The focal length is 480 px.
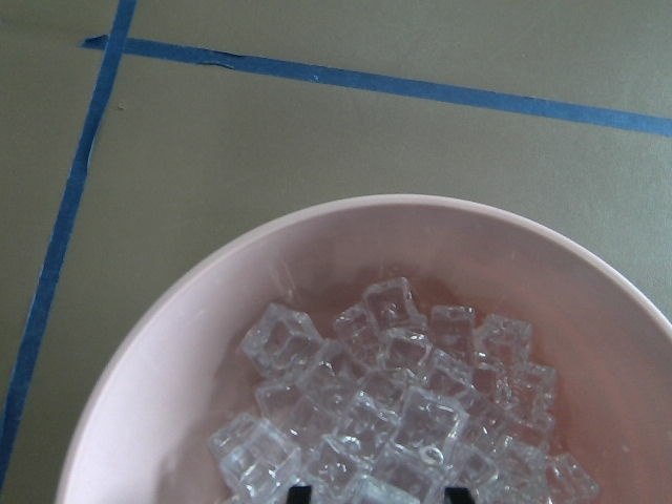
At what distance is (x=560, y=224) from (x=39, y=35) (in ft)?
1.01

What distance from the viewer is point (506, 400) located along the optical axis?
0.20 m

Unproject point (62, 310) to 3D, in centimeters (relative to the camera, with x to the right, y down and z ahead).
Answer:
(-13.9, 3.0, 24.5)

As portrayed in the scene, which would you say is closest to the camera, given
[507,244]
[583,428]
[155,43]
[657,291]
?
[507,244]

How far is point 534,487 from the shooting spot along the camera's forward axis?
197 millimetres

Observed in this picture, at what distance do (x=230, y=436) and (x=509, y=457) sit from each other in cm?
11.5

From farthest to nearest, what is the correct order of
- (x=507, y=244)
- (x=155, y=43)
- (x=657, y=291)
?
1. (x=155, y=43)
2. (x=657, y=291)
3. (x=507, y=244)

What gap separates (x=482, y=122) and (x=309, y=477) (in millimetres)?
199

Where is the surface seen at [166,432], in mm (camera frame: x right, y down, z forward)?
(-66, 70, 187)

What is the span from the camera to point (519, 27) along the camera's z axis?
0.912 feet

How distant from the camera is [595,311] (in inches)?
6.75

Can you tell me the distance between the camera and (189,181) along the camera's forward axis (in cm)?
25.8

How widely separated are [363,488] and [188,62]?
0.766 feet

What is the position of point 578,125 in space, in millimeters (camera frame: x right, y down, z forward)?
(134, -69, 268)

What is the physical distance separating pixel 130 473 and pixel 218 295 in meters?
0.07

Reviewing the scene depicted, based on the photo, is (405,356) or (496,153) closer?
(405,356)

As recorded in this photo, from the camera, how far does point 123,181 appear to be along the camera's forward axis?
25.8 centimetres

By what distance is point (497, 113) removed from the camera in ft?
0.88

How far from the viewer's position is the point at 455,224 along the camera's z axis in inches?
6.79

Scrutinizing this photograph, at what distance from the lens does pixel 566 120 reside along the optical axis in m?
0.27

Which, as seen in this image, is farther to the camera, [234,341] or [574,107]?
[574,107]

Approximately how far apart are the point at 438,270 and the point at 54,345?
0.630ft

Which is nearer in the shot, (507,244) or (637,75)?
(507,244)
